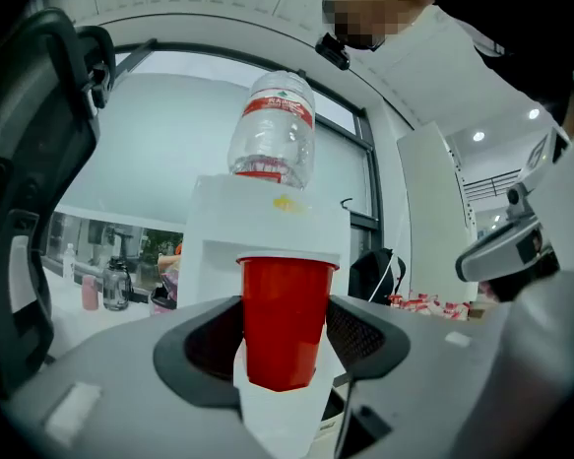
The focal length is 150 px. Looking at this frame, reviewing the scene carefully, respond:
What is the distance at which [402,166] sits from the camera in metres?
1.036

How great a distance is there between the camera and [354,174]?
3.945 feet

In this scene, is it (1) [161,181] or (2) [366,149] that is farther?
(2) [366,149]

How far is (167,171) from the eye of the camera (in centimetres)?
64.8

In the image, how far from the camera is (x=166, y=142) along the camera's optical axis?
0.642 metres

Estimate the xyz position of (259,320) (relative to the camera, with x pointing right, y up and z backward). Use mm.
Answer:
(-15, -51, -75)

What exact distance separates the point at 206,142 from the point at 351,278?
1202mm

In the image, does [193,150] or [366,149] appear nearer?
[193,150]

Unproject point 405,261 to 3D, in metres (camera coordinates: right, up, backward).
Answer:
(0.868, -0.233, -0.923)

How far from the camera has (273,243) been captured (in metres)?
0.219

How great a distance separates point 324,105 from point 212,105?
1057 mm

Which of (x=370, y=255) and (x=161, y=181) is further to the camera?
(x=370, y=255)

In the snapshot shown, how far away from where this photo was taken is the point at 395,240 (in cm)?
105.3

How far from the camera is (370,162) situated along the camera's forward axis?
1259 millimetres

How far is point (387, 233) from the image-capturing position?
3.683ft

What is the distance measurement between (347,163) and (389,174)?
405 millimetres

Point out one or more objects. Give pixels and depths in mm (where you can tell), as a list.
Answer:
- cup (287, 294): 71 mm
- white water dispenser (262, 214)

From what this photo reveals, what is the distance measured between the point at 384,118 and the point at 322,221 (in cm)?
172.6
